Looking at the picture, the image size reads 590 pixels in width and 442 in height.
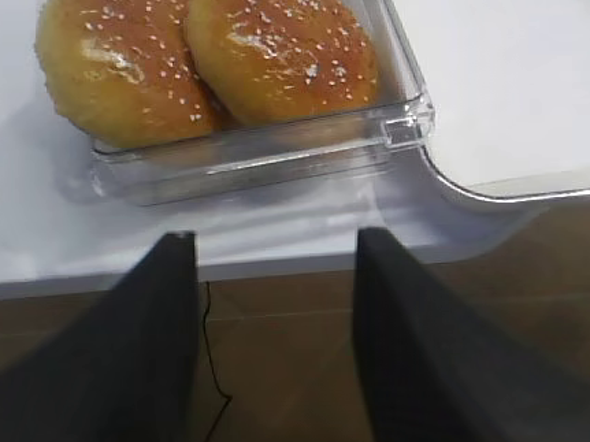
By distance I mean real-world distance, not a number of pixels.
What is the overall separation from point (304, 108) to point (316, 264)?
0.238ft

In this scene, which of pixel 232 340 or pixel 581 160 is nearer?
pixel 581 160

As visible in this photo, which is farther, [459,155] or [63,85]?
[459,155]

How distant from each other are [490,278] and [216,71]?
95.0 cm

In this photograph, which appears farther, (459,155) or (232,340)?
(232,340)

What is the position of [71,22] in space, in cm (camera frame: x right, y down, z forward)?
(-8.7, -7.7, 25.3)

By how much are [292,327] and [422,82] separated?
874mm

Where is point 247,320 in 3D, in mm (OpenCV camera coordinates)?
(-80, 163, 1128)

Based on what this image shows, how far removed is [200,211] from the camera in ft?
0.99

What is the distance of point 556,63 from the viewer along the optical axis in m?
0.34

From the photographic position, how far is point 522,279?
113.3 cm

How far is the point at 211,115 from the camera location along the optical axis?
0.28 m

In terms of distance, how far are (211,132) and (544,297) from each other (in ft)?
3.15

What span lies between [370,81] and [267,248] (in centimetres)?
8.4

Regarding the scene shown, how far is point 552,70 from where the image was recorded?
1.096 feet

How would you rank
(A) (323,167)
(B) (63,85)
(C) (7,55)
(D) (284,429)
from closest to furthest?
(B) (63,85), (A) (323,167), (C) (7,55), (D) (284,429)

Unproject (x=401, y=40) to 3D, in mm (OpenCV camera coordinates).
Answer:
(45, -77, 281)

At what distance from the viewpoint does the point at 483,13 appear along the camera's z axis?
352 millimetres

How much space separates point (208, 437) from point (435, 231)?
2.765 ft

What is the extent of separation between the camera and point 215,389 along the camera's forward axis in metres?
1.08

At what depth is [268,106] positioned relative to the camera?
0.857 feet

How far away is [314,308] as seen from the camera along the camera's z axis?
1121mm

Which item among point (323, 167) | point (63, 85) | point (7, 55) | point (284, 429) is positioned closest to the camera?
point (63, 85)
